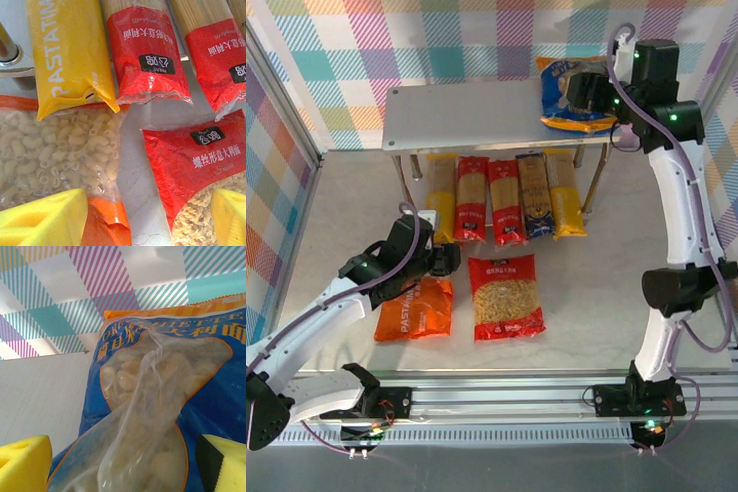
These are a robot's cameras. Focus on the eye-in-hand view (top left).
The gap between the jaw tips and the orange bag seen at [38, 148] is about 0.158m.
